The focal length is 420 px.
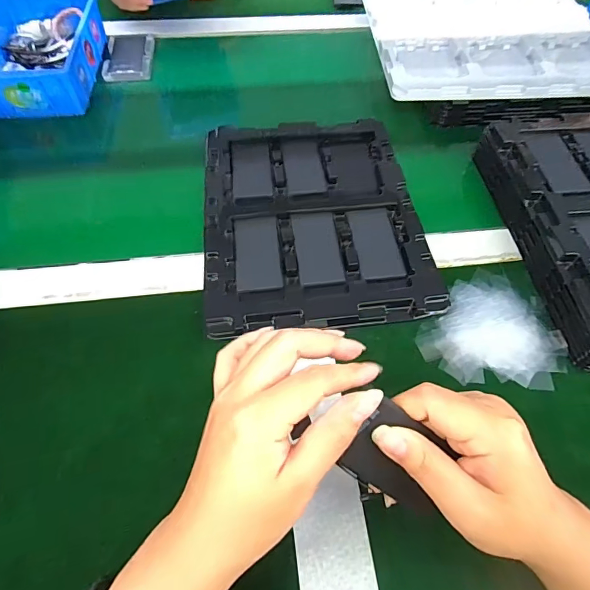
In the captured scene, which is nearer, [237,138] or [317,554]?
[317,554]

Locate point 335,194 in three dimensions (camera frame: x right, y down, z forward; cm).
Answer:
(4.5, -11.1, 45.7)

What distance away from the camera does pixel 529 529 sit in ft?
0.670

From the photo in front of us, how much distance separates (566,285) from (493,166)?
0.161 m

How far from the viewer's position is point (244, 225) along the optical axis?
1.413 feet

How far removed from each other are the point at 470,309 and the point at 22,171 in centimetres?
64.8

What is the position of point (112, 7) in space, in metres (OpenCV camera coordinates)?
(-0.272, -0.431, 0.618)

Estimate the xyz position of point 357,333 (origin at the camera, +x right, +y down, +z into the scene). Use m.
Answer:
(0.055, 0.033, 0.370)

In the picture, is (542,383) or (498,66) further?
(498,66)

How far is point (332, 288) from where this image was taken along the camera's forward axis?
390 millimetres

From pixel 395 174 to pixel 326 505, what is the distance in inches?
13.22

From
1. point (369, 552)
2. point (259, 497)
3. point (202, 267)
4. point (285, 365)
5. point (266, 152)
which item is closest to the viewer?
point (259, 497)

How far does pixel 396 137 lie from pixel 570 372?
37.4 centimetres

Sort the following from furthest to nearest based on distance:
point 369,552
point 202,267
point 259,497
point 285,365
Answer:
point 202,267
point 369,552
point 285,365
point 259,497

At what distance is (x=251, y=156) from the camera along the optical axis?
48.3 cm

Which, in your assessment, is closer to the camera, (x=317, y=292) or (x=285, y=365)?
(x=285, y=365)

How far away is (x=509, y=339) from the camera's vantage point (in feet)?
1.217

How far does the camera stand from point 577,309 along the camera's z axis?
1.146ft

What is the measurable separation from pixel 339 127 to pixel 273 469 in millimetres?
421

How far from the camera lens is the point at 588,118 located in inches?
23.14

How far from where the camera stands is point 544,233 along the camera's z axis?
38.4 cm

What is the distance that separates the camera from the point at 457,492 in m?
0.208

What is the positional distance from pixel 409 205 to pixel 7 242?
1.988ft
